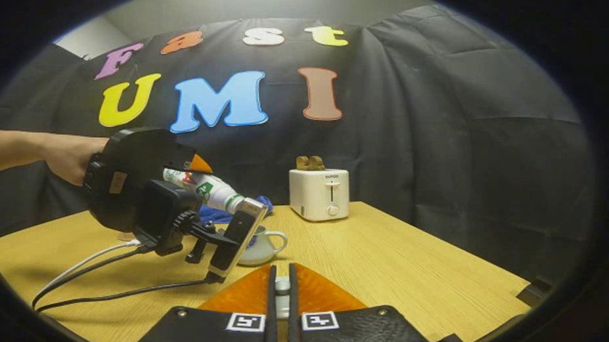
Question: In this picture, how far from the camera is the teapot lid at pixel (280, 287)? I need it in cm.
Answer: 9.6 cm

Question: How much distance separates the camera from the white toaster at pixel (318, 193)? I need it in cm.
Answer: 50.4 cm

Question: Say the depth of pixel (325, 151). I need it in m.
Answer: 0.711 m

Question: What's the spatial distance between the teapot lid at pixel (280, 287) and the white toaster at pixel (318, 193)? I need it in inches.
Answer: 16.2 in

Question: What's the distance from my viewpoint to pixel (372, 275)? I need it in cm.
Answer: 23.0 cm

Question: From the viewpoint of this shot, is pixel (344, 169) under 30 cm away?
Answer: nope

